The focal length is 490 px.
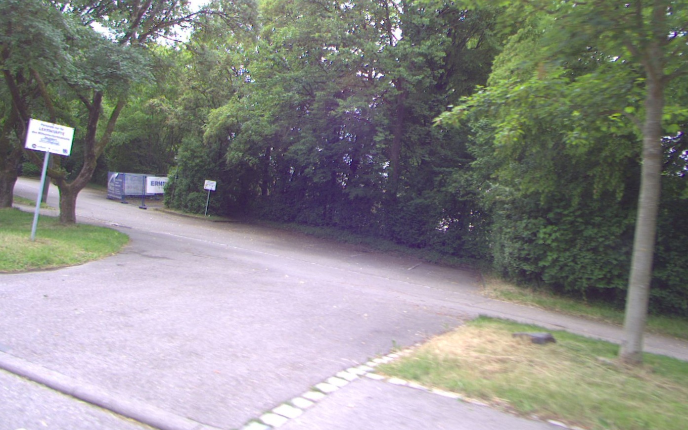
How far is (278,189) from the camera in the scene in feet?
96.8

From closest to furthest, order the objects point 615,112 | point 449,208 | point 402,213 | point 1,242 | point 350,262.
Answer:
1. point 615,112
2. point 1,242
3. point 350,262
4. point 449,208
5. point 402,213

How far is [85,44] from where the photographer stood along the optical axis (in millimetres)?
11387

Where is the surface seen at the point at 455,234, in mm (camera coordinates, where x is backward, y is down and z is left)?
(-20968, 820, -4795)

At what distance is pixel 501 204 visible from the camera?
51.7 ft

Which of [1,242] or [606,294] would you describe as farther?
[606,294]

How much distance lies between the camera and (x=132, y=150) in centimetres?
3725

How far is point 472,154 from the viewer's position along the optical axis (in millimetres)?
20097

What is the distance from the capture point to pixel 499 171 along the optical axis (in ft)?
52.0

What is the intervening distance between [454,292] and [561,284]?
3.08m

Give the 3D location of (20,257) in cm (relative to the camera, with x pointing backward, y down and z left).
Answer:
(-736, 62, 489)

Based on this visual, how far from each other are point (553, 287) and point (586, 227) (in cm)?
182

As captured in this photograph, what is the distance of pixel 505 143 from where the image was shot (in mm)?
9191

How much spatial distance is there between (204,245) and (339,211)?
12050mm

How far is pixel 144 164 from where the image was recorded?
125 ft

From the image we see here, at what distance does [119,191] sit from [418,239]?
72.0 ft

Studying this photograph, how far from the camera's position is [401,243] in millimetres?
23302

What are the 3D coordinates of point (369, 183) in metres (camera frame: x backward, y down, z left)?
(-24.38, -1.50, -1.27)

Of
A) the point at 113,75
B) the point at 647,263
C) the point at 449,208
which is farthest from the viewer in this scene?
the point at 449,208

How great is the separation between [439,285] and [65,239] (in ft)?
29.7

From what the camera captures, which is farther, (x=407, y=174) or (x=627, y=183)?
(x=407, y=174)

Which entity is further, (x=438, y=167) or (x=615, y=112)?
(x=438, y=167)

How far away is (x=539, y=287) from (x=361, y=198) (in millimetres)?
12561
